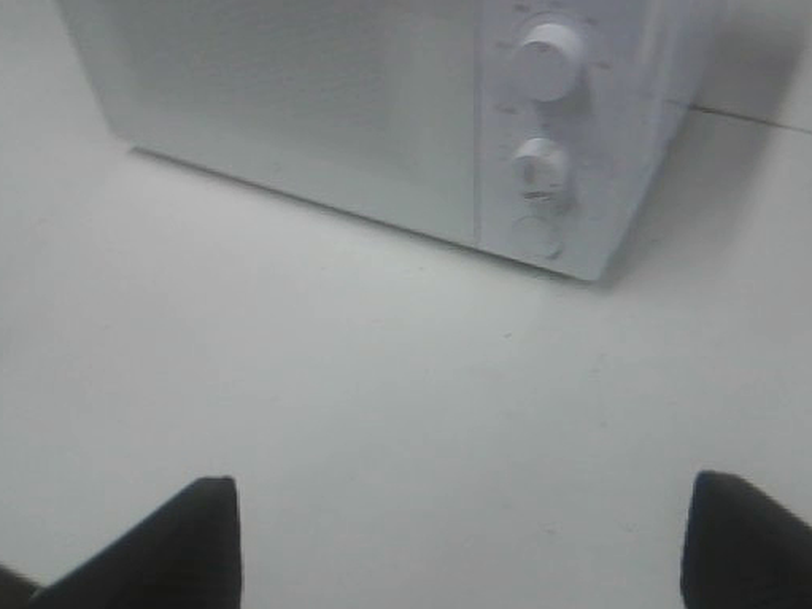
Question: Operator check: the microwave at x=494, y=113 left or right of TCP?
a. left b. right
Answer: b

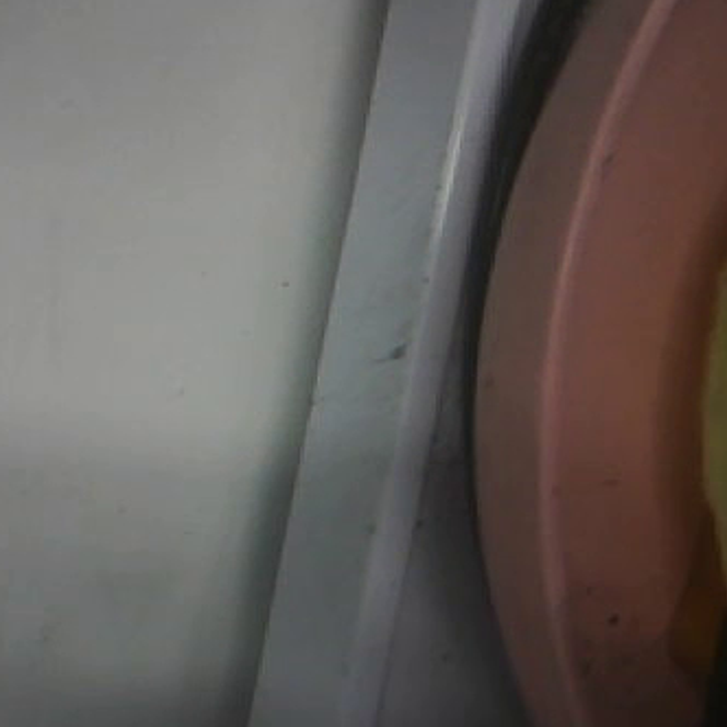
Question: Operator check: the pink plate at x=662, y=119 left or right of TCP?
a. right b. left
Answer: a

